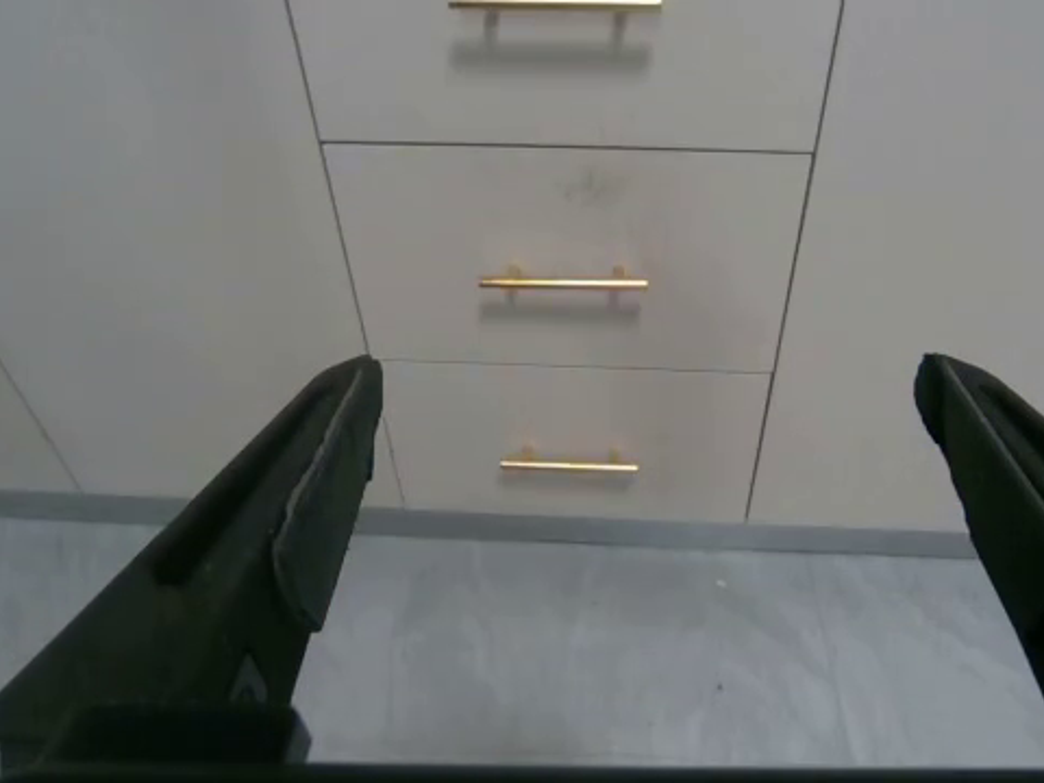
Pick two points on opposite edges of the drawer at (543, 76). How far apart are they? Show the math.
Actual size ≈ 39.5 cm
Opposite edges: (307, 76), (825, 76)
Apparent size = 825 − 307 = 518 px
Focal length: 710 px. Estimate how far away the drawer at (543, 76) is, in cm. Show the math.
Distance from the camera = focal length × actual size / apparent size = 710 × 39.5 / 518 = 54.1 cm
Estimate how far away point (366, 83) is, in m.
0.545
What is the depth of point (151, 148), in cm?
59.2
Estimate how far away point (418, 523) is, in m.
0.931
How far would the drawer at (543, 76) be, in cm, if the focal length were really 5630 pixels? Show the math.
Distance from the camera = focal length × actual size / apparent size = 5630 × 39.5 / 518 = 429.3 cm
